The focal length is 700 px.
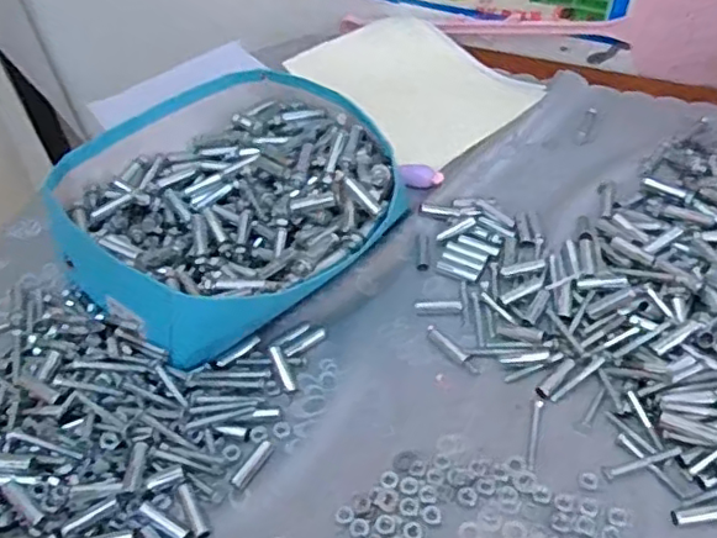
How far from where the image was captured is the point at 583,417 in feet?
1.668

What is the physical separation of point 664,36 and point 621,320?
16.04 inches

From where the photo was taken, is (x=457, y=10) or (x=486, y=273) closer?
(x=486, y=273)

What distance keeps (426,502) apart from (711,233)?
0.338 metres

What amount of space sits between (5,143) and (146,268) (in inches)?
34.86

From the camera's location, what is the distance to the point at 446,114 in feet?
2.695

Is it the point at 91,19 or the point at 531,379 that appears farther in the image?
the point at 91,19

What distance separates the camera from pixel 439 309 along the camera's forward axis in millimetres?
588

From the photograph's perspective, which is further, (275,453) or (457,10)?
(457,10)

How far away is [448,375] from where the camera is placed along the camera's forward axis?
54.6 centimetres

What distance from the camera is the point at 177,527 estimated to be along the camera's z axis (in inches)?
18.44

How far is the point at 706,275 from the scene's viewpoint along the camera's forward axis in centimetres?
55.1

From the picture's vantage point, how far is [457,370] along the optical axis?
0.548 meters

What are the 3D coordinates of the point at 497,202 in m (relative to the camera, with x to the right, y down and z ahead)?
(0.133, -0.063, 0.665)

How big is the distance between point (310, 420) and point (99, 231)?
0.259m

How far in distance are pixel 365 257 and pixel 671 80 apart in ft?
1.472

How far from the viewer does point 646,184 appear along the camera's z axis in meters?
0.666

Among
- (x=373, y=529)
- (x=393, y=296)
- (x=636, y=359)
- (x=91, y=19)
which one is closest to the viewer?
(x=373, y=529)

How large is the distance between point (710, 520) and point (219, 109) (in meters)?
0.563

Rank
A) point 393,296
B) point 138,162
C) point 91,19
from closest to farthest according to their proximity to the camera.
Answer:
1. point 393,296
2. point 138,162
3. point 91,19

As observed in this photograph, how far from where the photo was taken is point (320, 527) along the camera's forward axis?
46.7 centimetres

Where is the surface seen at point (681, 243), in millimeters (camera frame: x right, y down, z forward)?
(273, -21, 588)

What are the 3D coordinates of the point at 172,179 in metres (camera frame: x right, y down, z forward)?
(-0.186, -0.089, 0.693)
